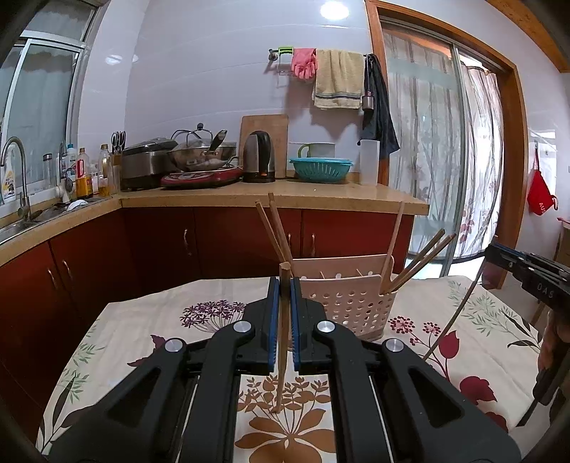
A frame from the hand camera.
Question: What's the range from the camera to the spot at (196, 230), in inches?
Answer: About 28.0 in.

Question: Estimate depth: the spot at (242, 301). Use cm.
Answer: About 46.4 cm.

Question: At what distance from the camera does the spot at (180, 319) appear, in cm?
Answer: About 38.1 cm.

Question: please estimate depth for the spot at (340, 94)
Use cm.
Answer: About 92.8 cm.

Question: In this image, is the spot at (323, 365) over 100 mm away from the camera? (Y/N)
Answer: N.

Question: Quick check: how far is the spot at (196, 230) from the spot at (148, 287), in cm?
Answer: About 41.6 cm.

